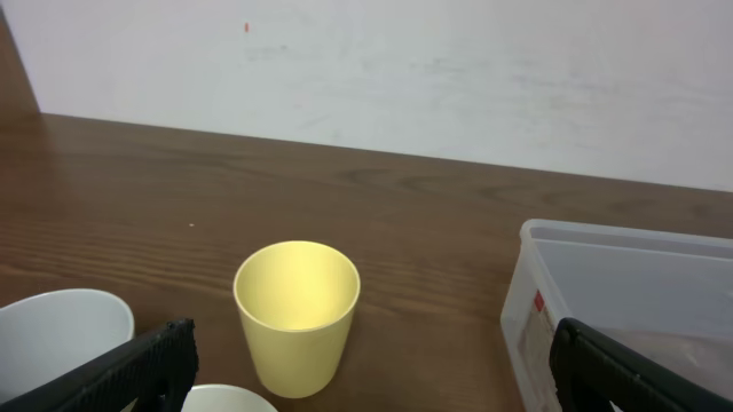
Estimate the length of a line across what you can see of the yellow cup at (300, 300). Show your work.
Actual size ~ 9.9 cm
Opposite edges: (284, 242), (324, 386)
Size in the image = sqrt((324 - 284)**2 + (386 - 242)**2) = 149 px
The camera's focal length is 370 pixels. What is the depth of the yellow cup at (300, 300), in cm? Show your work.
Distance from the camera = focal length * actual size / size in the image = 370 * 9.9 / 149 = 24.6 cm
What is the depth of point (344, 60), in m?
0.534
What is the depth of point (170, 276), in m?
0.329
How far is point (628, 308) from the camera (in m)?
0.322
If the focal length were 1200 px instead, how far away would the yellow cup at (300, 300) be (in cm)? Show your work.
Distance from the camera = focal length * actual size / size in the image = 1200 * 9.9 / 149 = 79.7 cm
